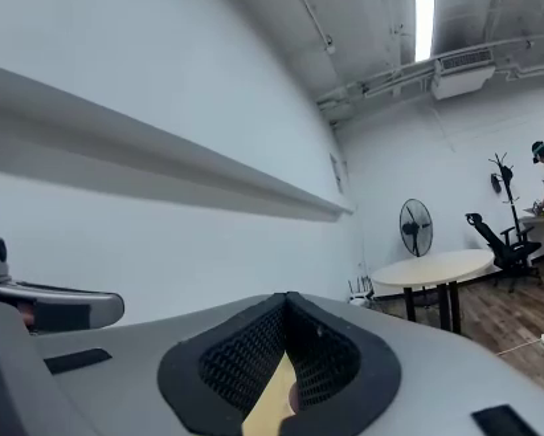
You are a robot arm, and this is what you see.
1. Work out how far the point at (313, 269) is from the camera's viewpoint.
1.57 m
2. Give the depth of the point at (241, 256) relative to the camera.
0.90 m
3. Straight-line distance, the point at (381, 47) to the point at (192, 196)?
2.77 m
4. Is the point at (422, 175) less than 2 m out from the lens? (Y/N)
N
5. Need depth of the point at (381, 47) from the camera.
1.73 m
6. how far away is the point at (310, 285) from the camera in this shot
1.47 m
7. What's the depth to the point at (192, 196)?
0.72 m
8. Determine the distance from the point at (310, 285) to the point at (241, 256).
0.78 m
